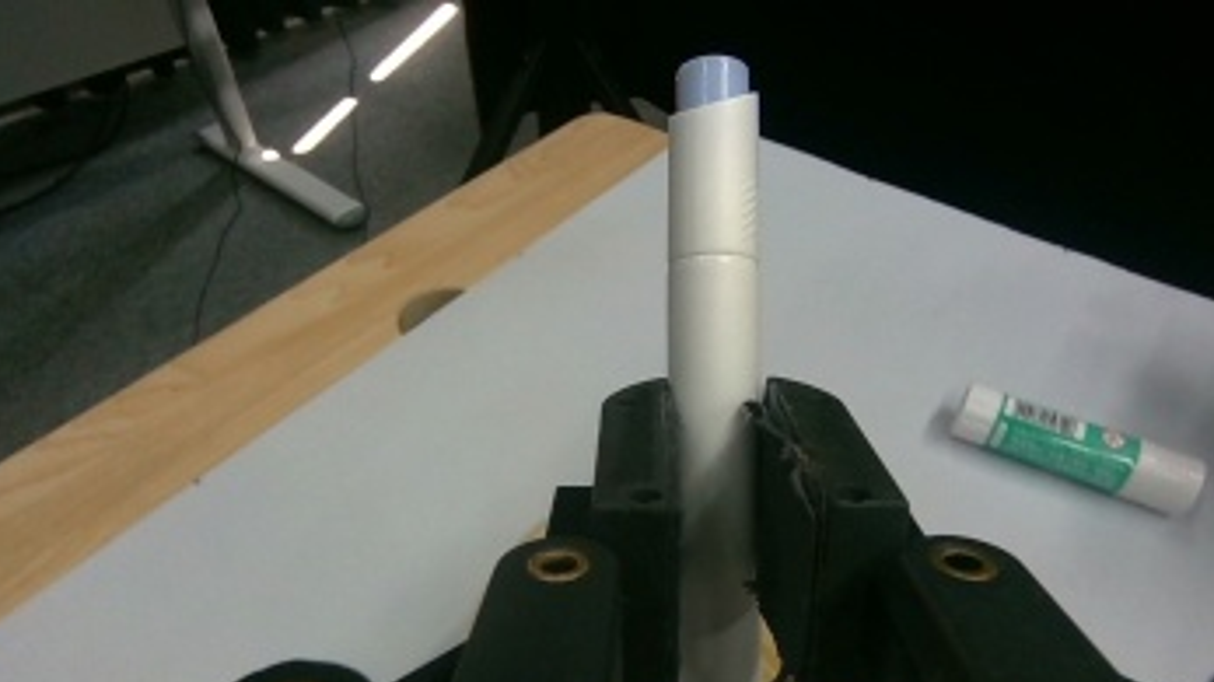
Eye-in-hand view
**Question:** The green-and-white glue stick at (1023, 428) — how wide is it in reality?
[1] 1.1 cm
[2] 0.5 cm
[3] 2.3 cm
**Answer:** 3

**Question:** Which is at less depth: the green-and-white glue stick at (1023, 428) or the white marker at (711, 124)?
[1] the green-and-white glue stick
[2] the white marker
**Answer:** 2

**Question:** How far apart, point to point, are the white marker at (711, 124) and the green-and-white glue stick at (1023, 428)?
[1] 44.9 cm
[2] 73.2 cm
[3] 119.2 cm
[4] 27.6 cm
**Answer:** 4

